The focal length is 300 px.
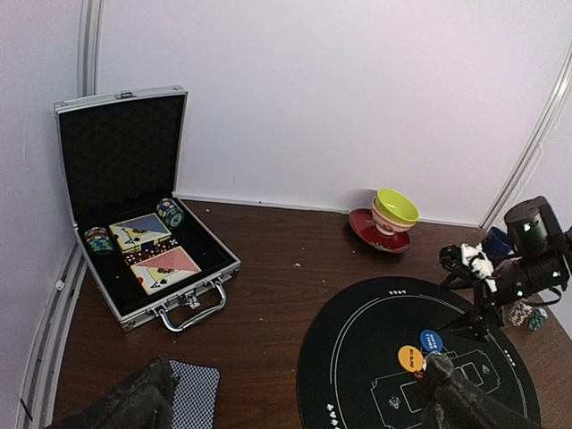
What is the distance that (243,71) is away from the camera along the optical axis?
50.0 cm

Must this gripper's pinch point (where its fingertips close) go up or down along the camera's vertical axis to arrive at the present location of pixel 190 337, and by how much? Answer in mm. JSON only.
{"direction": "down", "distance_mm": 98}

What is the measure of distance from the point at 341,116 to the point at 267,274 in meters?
0.355

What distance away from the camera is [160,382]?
0.083 m

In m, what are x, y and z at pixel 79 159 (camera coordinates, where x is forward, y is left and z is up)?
(0.350, 0.306, 0.092)

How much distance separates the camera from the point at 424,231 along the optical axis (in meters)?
0.763

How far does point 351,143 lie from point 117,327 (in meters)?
0.569

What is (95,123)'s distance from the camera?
33.7 centimetres

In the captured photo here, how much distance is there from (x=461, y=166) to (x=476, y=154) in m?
0.062

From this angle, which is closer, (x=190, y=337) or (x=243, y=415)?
(x=243, y=415)

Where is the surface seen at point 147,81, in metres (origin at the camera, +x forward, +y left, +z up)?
(0.465, 0.268, 0.260)

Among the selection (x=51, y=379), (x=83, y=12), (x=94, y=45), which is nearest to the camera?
(x=51, y=379)

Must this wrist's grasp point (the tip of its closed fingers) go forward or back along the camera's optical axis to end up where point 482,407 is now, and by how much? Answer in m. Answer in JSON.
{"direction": "back", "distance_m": 0.036}

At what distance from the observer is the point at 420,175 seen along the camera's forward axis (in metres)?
0.740

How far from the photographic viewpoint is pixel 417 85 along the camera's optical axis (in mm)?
581

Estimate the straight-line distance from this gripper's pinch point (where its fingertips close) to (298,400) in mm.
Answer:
292

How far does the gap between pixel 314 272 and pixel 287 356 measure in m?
0.181

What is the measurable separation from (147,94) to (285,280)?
1.196 feet

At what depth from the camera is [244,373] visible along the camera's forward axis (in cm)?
34.7

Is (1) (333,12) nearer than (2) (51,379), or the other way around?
(2) (51,379)

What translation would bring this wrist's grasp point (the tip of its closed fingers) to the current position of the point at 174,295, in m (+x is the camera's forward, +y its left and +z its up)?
(0.282, 0.161, -0.043)

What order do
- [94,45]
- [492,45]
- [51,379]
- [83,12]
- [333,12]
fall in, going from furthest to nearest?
[492,45]
[333,12]
[94,45]
[83,12]
[51,379]

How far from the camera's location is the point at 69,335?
0.988 ft

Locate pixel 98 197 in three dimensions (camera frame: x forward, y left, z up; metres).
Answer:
(0.416, 0.315, 0.042)

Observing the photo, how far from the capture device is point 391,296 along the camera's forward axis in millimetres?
529

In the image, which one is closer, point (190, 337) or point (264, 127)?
point (190, 337)

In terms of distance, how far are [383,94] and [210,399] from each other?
2.049 ft
